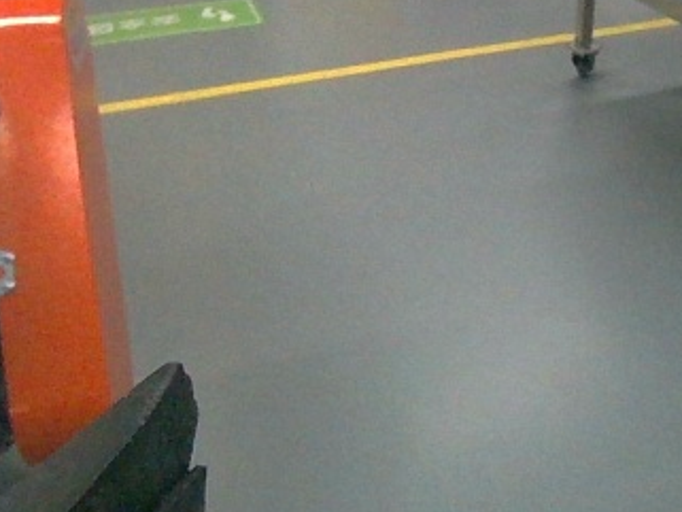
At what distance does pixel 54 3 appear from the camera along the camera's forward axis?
81.5 centimetres

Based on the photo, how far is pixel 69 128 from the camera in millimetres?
805

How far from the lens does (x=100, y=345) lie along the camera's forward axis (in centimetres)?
83.3

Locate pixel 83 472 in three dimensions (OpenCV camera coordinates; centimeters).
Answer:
(-2.3, 2.0, 8.5)

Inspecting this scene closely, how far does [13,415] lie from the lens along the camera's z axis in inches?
31.87

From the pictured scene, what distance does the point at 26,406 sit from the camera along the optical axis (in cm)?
81.4

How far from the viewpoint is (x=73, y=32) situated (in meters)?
0.837

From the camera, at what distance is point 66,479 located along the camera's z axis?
0.281 ft

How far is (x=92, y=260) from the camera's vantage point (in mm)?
828

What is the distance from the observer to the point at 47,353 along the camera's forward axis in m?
0.820
